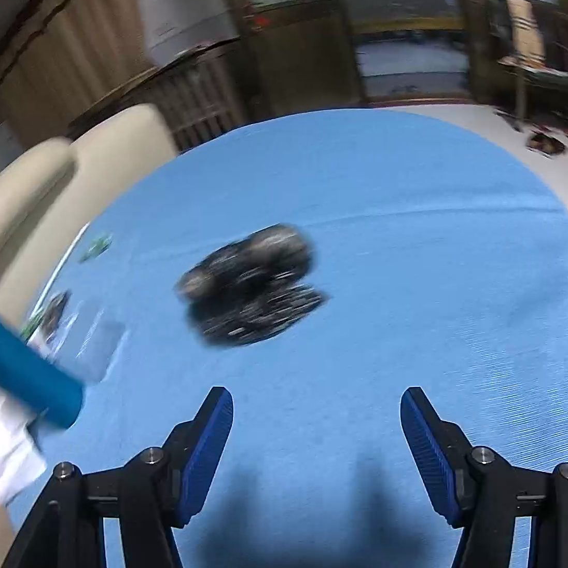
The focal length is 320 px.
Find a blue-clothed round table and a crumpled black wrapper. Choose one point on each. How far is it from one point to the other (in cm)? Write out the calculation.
Blue-clothed round table: pixel (418, 266), depth: about 26.6 cm
Crumpled black wrapper: pixel (254, 281), depth: about 24.8 cm
Offset in the image plane: about 13.8 cm
Depth offset = 26.6 - 24.8 = 1.8 cm
Total distance = sqrt(offset in the image plane^2 + depth offset^2) = sqrt(13.8^2 + 1.8^2) = 13.9 cm
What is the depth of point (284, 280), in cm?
25.9
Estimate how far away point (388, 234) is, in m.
0.300
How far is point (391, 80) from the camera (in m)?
2.158
